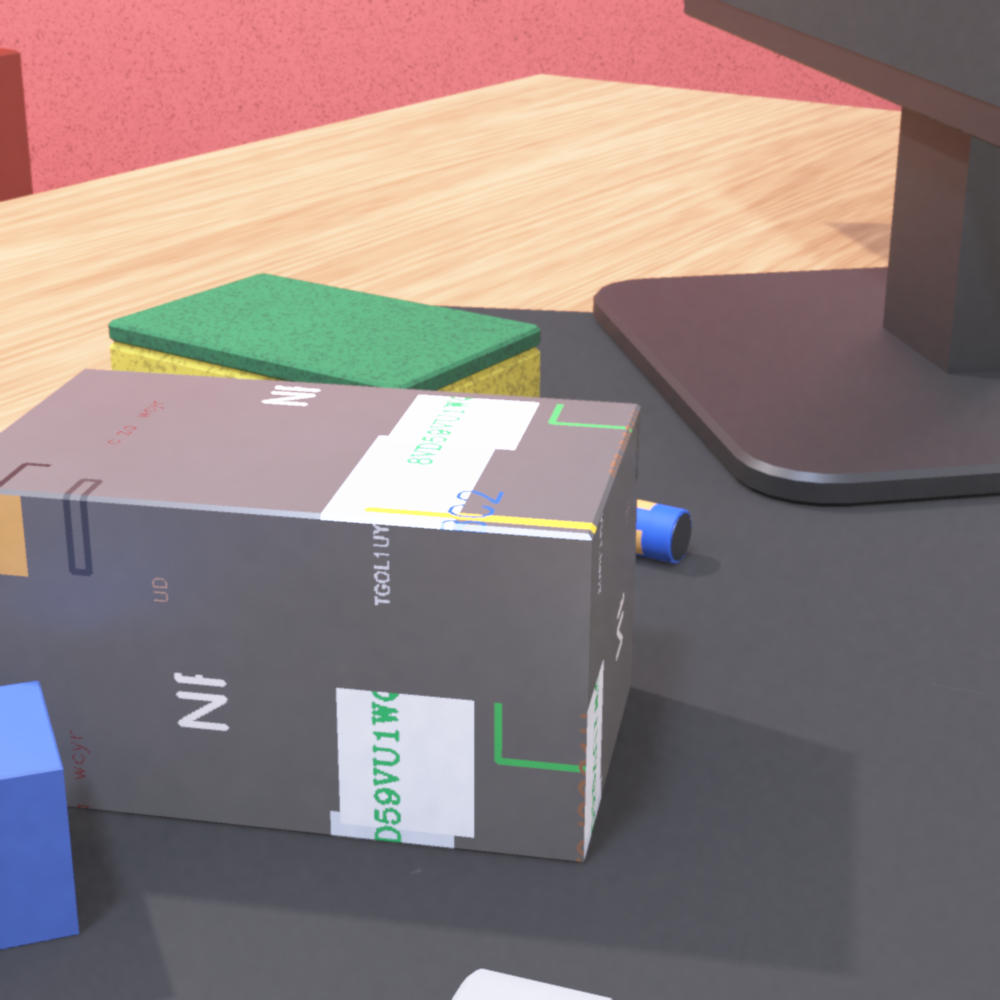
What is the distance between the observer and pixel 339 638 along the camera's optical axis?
33.6 cm

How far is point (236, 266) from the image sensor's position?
0.766 m

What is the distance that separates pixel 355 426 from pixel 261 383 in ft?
0.118

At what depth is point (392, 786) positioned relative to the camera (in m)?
0.346

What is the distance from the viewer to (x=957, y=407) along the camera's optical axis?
0.564 metres

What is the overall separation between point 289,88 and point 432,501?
2.759m

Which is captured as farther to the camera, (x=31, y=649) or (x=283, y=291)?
(x=283, y=291)

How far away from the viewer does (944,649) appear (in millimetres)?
430

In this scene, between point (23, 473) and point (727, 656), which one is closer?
point (23, 473)

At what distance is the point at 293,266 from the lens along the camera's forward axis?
30.19 inches

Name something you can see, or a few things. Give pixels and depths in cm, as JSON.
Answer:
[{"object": "box", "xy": [325, 604], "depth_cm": 33.4}]

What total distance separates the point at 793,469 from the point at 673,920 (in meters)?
0.209

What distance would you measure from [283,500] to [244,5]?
2.734m

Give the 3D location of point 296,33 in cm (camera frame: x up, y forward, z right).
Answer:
(75.6, 296.0, -33.0)

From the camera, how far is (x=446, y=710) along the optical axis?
0.338 metres

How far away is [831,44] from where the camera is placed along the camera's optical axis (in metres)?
0.649

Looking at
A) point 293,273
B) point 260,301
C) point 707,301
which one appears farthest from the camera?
point 293,273

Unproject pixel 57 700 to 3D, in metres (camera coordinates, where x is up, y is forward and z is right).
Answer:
(-0.039, 0.353, -0.086)
